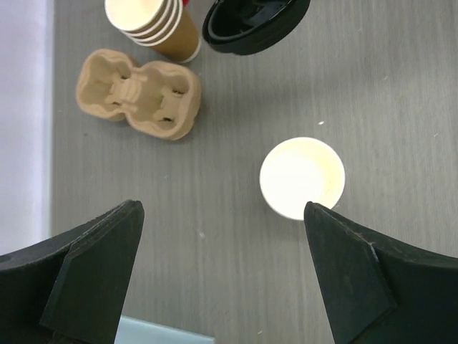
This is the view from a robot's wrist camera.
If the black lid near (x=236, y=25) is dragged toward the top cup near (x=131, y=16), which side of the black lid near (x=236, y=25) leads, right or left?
left
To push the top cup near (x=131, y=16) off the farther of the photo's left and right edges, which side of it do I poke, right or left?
left
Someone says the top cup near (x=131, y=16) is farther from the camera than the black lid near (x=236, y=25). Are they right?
yes
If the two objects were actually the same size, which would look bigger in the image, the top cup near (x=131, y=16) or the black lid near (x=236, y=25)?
the black lid
